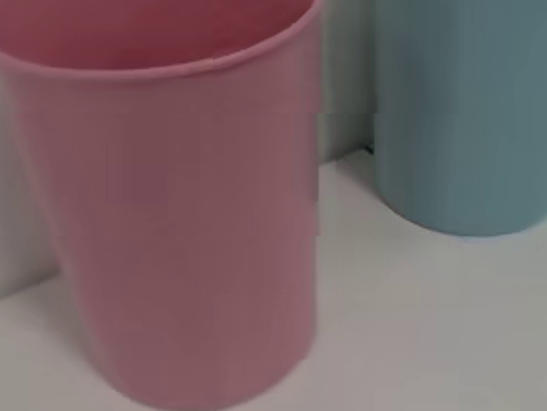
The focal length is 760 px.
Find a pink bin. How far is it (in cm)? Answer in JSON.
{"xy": [169, 141], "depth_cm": 32.1}
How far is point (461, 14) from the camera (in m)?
0.441
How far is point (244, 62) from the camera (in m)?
0.313
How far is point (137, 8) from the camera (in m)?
0.429
